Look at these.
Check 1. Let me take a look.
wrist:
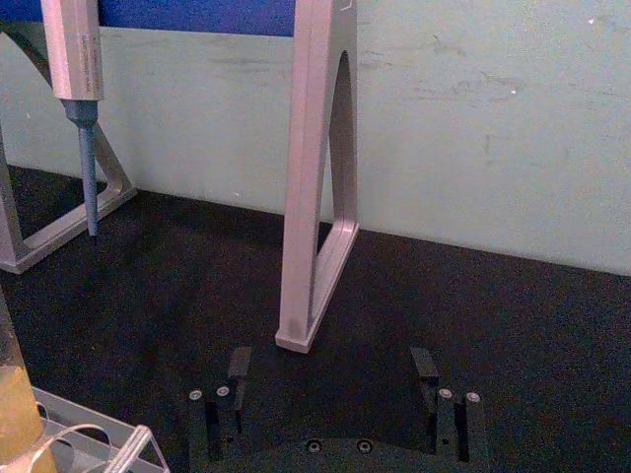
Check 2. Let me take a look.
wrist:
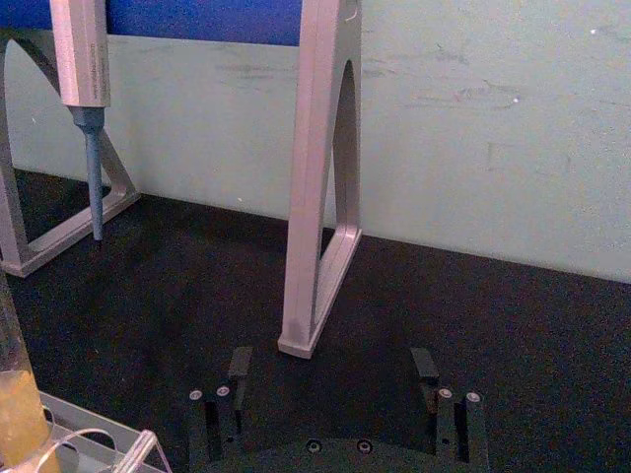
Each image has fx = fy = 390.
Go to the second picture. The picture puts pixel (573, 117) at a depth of 31 cm.
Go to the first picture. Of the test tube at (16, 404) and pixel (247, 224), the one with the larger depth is pixel (247, 224).
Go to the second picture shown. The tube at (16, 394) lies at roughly 17 cm from the camera.
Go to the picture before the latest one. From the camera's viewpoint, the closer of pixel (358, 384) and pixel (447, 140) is pixel (358, 384).
